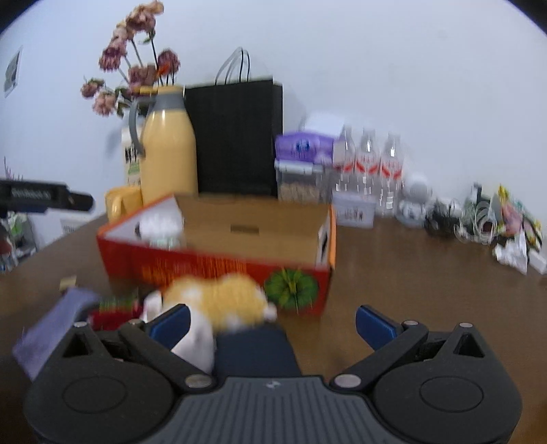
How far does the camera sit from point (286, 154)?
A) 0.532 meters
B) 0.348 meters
A) 0.532 meters
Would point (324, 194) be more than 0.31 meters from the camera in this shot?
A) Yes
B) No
A) Yes
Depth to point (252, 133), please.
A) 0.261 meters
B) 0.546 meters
B) 0.546 meters
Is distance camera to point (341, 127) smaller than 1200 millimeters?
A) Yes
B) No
A) Yes
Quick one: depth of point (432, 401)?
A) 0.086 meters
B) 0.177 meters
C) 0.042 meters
C) 0.042 meters
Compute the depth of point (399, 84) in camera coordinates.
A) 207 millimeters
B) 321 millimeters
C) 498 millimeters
C) 498 millimeters
